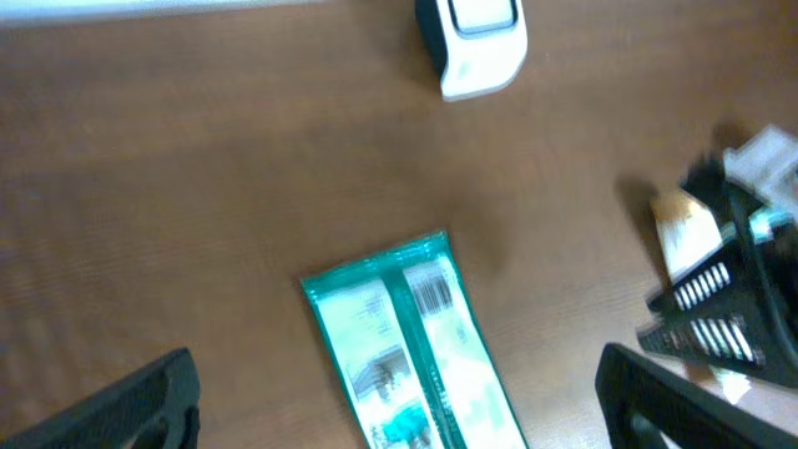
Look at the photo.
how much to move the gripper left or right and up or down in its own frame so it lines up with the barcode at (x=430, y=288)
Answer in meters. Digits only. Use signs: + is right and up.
[0.028, -0.141]

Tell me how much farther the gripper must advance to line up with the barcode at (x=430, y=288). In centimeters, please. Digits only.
23.5

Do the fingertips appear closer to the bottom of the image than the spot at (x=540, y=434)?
no

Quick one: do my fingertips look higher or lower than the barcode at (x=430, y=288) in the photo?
lower

